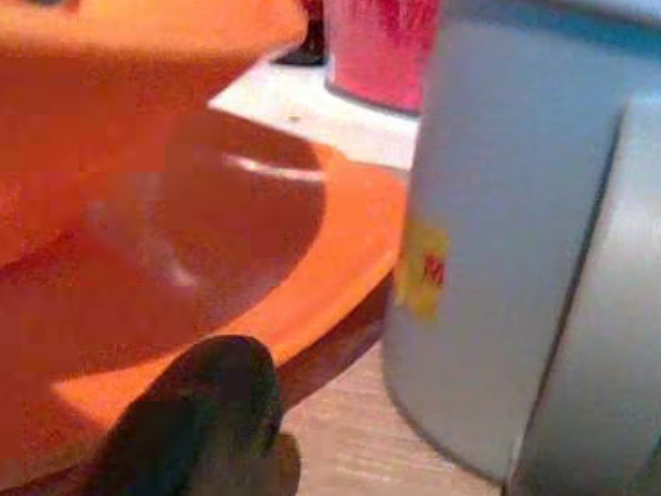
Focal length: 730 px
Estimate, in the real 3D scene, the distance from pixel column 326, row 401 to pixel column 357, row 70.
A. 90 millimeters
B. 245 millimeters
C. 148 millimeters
B
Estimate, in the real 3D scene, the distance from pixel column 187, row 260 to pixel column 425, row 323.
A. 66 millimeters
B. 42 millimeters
A
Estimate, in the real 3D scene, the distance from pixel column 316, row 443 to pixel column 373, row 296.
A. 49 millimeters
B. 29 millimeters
A
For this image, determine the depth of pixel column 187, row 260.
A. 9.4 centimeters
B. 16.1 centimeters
B
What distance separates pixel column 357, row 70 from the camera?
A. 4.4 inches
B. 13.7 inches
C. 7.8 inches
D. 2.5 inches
B
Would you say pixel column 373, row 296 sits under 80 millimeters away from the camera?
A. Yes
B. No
B
